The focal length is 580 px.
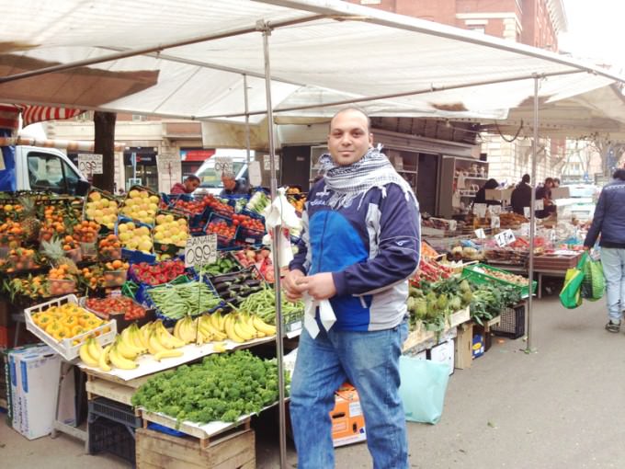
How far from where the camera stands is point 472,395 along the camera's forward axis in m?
5.03

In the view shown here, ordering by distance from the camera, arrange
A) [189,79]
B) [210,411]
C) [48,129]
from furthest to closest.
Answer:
[48,129]
[189,79]
[210,411]

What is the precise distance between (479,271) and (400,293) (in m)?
4.87

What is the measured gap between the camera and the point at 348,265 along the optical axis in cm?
261

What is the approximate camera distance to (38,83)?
6613 millimetres

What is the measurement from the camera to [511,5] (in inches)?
1326

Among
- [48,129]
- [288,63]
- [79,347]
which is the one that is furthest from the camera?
[48,129]

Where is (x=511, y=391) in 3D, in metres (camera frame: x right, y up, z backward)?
(1.76, -1.39, -5.13)

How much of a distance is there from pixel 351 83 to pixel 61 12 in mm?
3829

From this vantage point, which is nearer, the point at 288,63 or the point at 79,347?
the point at 79,347

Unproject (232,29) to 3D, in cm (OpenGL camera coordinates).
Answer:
(-56, 142, -404)

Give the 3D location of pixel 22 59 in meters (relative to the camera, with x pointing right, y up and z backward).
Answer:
(-2.81, 1.70, -5.62)

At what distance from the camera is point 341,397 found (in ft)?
13.2

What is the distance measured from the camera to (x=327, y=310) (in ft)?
8.31

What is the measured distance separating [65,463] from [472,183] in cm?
1618

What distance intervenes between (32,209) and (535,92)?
16.7 ft

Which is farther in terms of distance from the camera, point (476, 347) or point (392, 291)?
point (476, 347)

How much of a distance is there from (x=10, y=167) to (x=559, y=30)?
60.9m

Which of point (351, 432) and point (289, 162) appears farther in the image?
point (289, 162)

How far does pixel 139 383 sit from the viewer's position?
3.75 m

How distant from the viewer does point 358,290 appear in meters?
2.50

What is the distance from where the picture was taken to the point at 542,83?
6539mm

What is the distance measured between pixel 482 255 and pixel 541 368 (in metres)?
3.80
